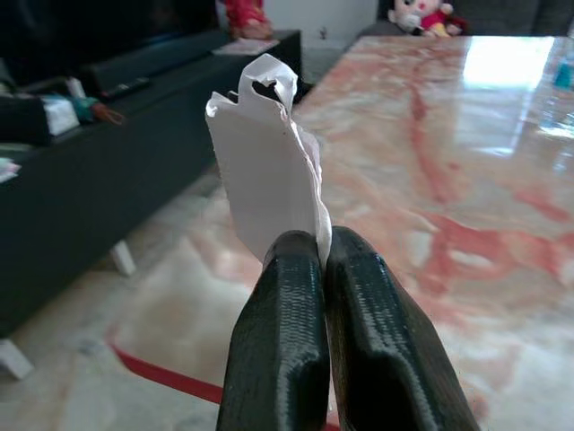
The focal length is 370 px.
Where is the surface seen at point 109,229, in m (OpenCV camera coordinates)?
(-0.458, 0.044, 0.931)

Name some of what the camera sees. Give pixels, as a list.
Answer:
- paper (265, 171)

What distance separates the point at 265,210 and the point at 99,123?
0.881 m

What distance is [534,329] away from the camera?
18.4 centimetres

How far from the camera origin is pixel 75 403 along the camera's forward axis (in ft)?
2.805

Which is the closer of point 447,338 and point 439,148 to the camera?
point 447,338

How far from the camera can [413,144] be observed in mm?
361

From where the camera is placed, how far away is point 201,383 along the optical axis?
6.77 inches

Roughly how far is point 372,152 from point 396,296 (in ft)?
0.988

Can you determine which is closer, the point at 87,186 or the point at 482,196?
the point at 482,196

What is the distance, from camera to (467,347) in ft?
0.581

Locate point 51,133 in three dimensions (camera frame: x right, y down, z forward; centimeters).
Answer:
(-52.1, -17.3, 79.8)

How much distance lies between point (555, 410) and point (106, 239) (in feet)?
3.173

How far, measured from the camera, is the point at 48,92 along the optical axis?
0.968 m

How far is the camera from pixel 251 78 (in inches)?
4.08

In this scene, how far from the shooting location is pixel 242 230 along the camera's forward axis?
0.529ft
